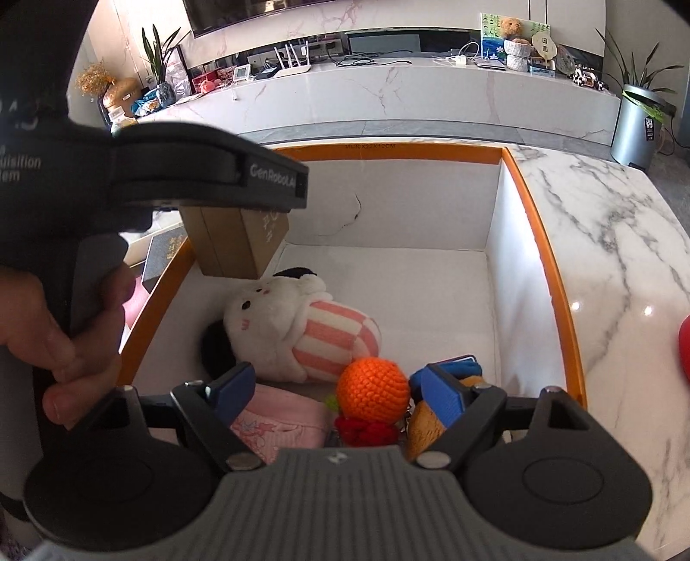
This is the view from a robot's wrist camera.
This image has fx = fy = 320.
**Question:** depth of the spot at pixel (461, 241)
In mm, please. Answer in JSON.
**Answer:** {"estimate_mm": 305}

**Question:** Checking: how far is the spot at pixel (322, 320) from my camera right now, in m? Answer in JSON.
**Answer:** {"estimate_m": 0.218}

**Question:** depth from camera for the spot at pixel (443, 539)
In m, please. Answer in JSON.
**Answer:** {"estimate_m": 0.038}

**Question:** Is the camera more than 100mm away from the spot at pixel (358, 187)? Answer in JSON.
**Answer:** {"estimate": true}

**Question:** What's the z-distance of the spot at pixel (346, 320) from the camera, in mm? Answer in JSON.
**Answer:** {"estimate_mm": 219}

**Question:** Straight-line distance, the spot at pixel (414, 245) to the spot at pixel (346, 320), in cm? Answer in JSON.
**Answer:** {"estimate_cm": 13.8}

